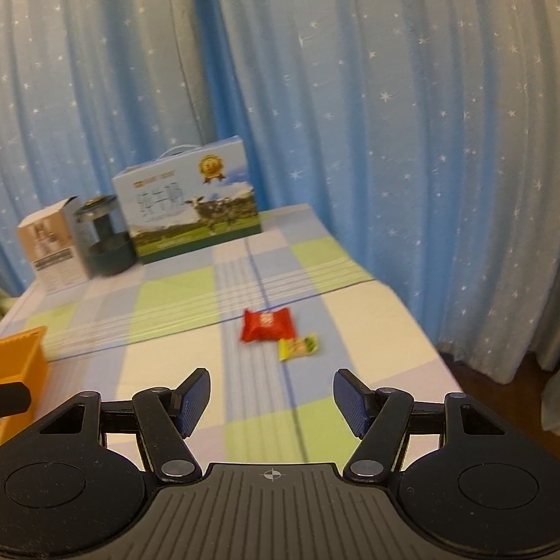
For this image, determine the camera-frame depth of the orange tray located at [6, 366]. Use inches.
about 16.3in
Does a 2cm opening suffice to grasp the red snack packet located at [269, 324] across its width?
no
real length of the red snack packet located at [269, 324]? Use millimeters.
about 66mm
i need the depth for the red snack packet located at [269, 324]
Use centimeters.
about 40.4cm
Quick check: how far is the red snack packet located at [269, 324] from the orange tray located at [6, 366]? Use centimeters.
about 46.8cm
